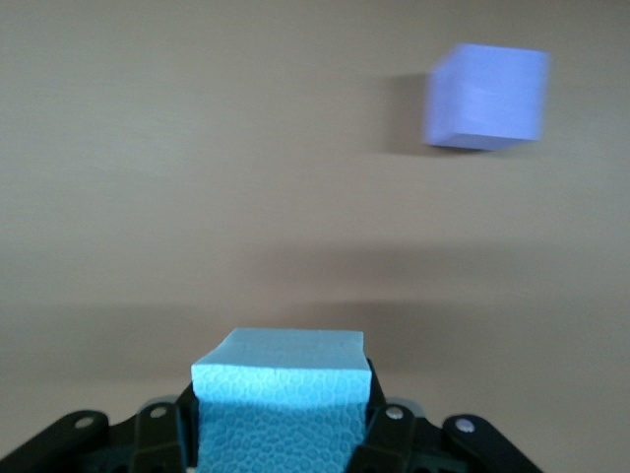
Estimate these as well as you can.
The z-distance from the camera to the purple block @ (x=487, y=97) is 26 centimeters.
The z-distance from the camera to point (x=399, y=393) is 34 centimeters.
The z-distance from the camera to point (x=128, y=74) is 30 centimeters.
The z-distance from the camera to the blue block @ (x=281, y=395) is 12 centimeters.
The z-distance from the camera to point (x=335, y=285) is 33 centimeters.
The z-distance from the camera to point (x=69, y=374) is 32 centimeters.
